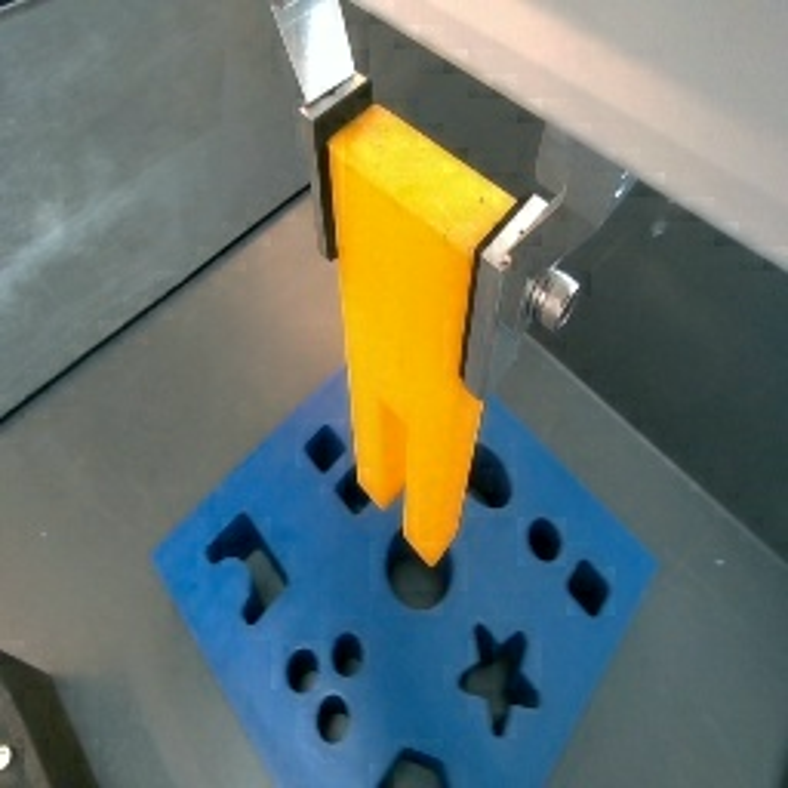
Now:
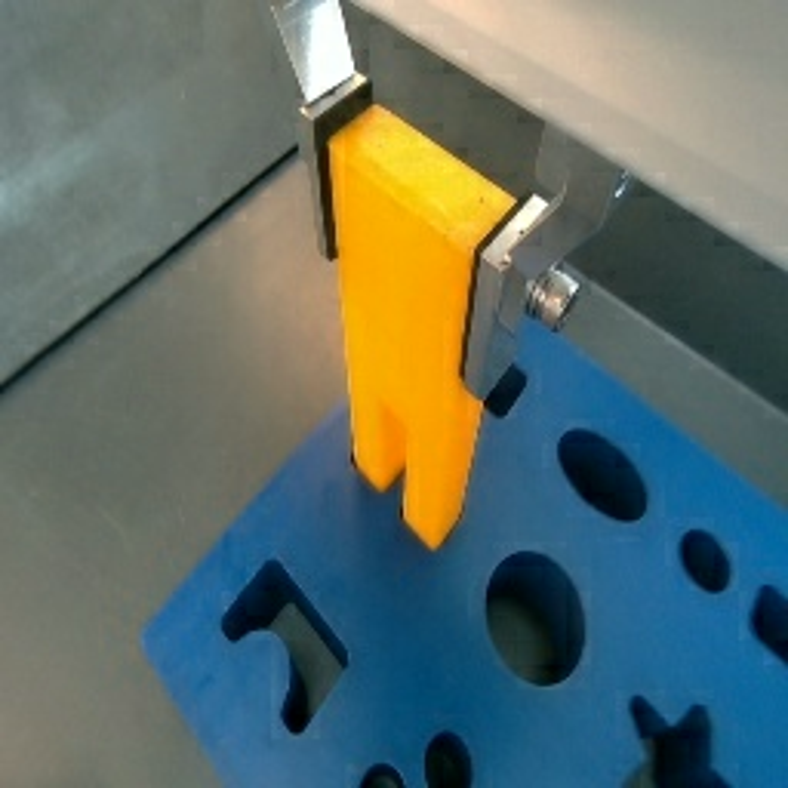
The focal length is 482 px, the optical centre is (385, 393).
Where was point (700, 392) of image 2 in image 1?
[591, 419]
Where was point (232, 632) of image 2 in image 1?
[212, 557]
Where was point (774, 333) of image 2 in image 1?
[643, 378]
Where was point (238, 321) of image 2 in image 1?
[237, 336]
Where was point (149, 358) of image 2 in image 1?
[168, 360]
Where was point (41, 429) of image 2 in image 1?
[87, 408]
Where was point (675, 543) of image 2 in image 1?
[525, 525]
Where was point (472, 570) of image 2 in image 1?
[379, 532]
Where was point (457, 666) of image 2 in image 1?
[360, 592]
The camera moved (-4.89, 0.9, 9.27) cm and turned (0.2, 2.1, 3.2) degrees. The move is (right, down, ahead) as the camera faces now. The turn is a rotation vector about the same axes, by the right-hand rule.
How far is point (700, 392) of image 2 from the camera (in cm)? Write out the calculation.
Match in image 1: (591, 419)
Lens distortion: small
Corrected for the turn = (591, 419) rotated by (-0.2, -2.1, -3.2) degrees = (572, 409)
Parallax in x = 572 - 700 = -128 px
Pixels from centre = 572 - 385 = 187 px
Depth = (focal length × move right - pixels from centre × move ahead) / parallax = (482 × (-4.89) - 187 × 9.27) / (-128) = (-2356.98 - 1733.49) / (-128) = -4090.47 / (-128) = 32.0 cm
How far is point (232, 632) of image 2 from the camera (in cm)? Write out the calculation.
Match in image 1: (212, 557)
Lens distortion: small, but non-square pixels can throw off triangulation
Estimated depth ≈ 20.7 cm
